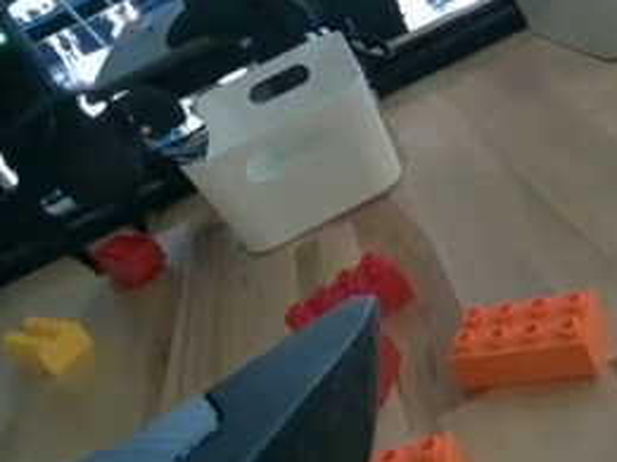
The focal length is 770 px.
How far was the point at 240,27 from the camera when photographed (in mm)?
705

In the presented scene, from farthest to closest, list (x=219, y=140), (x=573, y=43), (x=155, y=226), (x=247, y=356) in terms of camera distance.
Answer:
(x=155, y=226)
(x=219, y=140)
(x=573, y=43)
(x=247, y=356)

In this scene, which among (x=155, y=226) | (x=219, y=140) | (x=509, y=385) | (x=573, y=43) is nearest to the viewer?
(x=509, y=385)

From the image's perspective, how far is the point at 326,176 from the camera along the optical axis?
1.773ft

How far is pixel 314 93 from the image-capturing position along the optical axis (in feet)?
2.173

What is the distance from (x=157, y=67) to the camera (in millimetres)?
1070

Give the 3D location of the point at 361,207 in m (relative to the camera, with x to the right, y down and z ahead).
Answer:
(0.039, -0.017, 0.552)

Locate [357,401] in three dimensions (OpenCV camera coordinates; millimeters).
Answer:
(6, 20, 93)

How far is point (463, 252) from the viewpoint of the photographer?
43.2 cm

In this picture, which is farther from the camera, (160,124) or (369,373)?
(160,124)

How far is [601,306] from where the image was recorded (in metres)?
0.332

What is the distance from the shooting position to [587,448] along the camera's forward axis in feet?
0.898

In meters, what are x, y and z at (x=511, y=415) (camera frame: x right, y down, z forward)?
(0.083, 0.076, 0.308)

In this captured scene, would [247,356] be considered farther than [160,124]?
No

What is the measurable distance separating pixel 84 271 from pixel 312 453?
0.667m

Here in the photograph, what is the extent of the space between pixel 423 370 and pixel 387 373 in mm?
18

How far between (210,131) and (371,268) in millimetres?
283

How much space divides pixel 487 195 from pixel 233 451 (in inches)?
16.73

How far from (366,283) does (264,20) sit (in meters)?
0.355

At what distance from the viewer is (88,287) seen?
0.679 meters

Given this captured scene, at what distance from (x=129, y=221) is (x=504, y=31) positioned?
0.398m

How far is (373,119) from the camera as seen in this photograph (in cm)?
53.4

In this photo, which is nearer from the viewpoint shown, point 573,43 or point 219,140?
point 573,43
